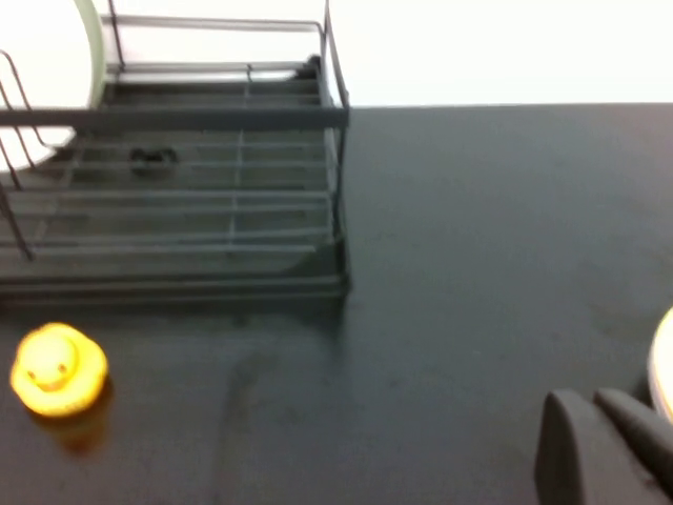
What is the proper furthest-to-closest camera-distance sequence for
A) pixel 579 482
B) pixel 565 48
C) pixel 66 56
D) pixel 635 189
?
1. pixel 565 48
2. pixel 635 189
3. pixel 66 56
4. pixel 579 482

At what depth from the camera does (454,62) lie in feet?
2.272

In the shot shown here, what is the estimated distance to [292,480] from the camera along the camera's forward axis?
1.079 feet

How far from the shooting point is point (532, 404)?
37.3 centimetres

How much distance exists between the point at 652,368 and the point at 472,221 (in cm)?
18.3

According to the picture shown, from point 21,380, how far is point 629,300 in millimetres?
389

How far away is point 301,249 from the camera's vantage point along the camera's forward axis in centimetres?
44.8

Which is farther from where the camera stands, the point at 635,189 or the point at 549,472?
the point at 635,189

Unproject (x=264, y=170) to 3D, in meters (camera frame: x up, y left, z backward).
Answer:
(0.081, 0.059, -0.541)

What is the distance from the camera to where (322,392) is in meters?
0.373

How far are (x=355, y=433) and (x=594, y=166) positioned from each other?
1.217ft

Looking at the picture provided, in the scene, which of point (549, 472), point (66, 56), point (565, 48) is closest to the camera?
point (549, 472)

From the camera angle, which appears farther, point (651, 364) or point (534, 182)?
point (534, 182)

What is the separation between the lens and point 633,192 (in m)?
0.553

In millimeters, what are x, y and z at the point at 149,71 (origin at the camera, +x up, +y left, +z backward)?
(205, 193, -674)

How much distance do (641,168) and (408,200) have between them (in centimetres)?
22.7

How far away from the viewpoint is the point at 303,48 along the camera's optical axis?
68.8 cm

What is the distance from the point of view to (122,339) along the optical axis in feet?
1.311

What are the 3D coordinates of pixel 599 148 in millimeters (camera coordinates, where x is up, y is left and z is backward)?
(112, -253, -611)

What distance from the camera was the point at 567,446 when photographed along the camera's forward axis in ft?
0.326

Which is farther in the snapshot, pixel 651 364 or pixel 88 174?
pixel 88 174

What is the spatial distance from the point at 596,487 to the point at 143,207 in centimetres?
45.4

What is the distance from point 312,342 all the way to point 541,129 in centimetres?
36.8
